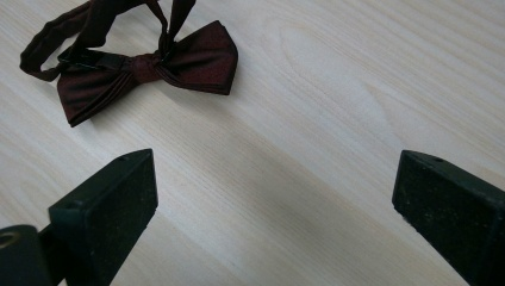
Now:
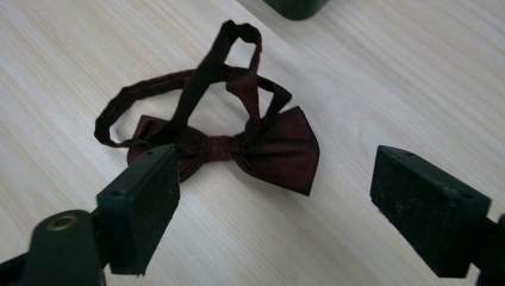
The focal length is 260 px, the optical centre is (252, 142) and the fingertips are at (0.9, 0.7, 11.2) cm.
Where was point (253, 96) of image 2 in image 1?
[156, 3]
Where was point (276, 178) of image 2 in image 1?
[196, 81]
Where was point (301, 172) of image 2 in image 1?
[219, 72]
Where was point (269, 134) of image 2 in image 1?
[189, 46]
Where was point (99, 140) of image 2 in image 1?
[26, 71]
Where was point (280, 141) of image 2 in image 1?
[200, 51]
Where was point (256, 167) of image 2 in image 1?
[179, 77]
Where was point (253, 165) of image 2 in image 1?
[175, 75]
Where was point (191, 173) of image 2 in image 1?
[119, 93]
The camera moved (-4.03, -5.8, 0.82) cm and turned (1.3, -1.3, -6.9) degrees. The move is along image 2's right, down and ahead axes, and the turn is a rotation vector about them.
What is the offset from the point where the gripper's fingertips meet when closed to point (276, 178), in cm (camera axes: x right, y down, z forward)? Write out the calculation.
Same point in image 1: (196, 81)
Lens distortion: small
With the camera's turn undone = (196, 81) rotated by (-1.3, 1.3, 6.9) degrees = (210, 82)
Parallax in y = 82 − 178 = -96 px
Pixels from centre = 82 − 142 = -60 px
Depth = (focal length × move down − pixels from centre × move ahead) / parallax = (260 × (-5.8) − (-60) × 0.82) / (-96) = (-1508 − (-49.2)) / (-96) = -1458.8 / (-96) = 15.2 cm
Right of the camera = (x − centre x) × depth / focal length = (276 − 252) × 15.2 / 260 = 1.4 cm
Down from the camera = (y − centre y) × depth / focal length = (178 − 142) × 15.2 / 260 = 2.1 cm
Offset = (right, down, depth) − fingertips = (1.4, 2.1, 15.2) − (0.9, 0.7, 11.2) = (0.5, 1.4, 4.0) cm
Between the fingers? no
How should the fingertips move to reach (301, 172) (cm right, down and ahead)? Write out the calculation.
Same point in image 1: (219, 72)
Lens distortion: small
With the camera's turn undone = (219, 72) rotated by (-1.3, 1.3, 6.9) degrees = (233, 75)
Parallax in y = 75 − 172 = -97 px
Pixels from centre = 75 − 142 = -67 px
Depth = (focal length × move down − pixels from centre × move ahead) / parallax = (260 × (-5.8) − (-67) × 0.82) / (-97) = (-1508 − (-54.94)) / (-97) = -1453.06 / (-97) = 15.0 cm
Right of the camera = (x − centre x) × depth / focal length = (301 − 252) × 15.0 / 260 = 2.8 cm
Down from the camera = (y − centre y) × depth / focal length = (172 − 142) × 15.0 / 260 = 1.7 cm
Offset = (right, down, depth) − fingertips = (2.8, 1.7, 15.0) − (0.9, 0.7, 11.2) = (1.9, 1.0, 3.8) cm
Between the fingers? no
